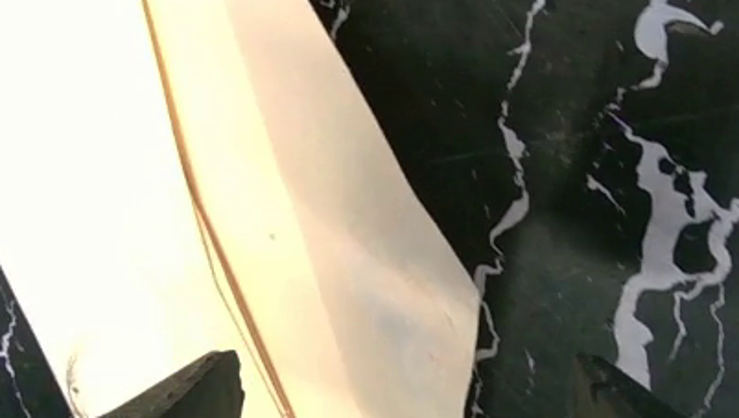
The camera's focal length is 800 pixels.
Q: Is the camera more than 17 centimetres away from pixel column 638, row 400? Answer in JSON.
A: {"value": false}
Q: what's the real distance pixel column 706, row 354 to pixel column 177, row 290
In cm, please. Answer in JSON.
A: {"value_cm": 14.5}
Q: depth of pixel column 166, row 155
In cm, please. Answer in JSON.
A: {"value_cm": 21.8}
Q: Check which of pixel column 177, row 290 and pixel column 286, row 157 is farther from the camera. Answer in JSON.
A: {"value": "pixel column 177, row 290"}
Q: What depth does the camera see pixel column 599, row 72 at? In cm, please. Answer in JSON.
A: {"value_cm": 16.8}
